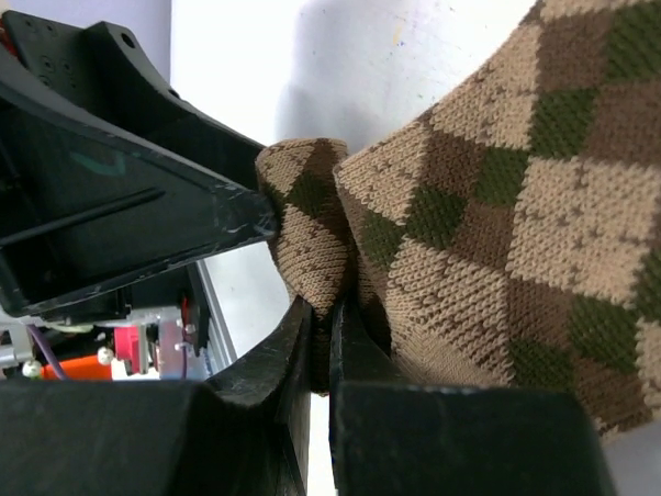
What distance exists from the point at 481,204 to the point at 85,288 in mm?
121

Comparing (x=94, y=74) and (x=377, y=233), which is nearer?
(x=377, y=233)

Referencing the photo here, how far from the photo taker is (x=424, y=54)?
0.126 meters

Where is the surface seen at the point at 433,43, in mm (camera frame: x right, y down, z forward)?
(30, -59, 123)

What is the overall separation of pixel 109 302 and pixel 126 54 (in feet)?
1.065

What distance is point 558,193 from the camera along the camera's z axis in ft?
0.262

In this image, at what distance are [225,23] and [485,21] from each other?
27.0cm

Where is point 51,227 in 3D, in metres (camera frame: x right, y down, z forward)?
(-0.088, -0.006, 0.138)

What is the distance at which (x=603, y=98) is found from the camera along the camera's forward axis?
0.237 ft

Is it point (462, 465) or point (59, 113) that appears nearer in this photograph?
point (462, 465)

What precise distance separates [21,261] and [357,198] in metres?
0.107

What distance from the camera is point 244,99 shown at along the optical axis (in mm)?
290

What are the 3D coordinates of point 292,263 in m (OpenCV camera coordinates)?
(-0.012, 0.005, 0.134)

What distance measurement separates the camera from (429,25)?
12.3 centimetres

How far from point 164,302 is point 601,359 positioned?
1.577 ft

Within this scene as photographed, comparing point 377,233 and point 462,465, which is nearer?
point 462,465

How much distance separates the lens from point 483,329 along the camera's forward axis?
3.55 inches

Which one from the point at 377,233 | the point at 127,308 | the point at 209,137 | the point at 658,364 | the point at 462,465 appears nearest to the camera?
the point at 462,465

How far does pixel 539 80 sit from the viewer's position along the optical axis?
8.2cm

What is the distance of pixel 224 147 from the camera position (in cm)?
19.4

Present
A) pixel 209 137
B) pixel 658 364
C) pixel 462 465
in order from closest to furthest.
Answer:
1. pixel 462 465
2. pixel 658 364
3. pixel 209 137

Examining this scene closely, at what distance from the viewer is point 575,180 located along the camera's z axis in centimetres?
7.7
